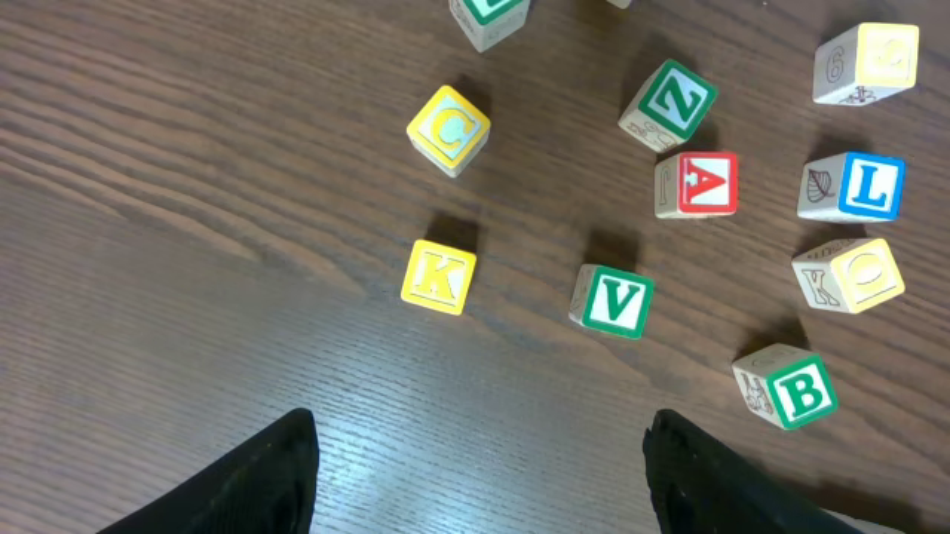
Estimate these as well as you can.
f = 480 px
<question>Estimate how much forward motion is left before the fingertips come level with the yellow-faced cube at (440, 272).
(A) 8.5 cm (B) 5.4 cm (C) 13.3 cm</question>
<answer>(C)</answer>
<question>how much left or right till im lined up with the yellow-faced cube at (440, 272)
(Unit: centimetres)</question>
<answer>1.8 cm to the left</answer>
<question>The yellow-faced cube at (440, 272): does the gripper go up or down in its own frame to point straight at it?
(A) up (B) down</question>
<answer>(B)</answer>
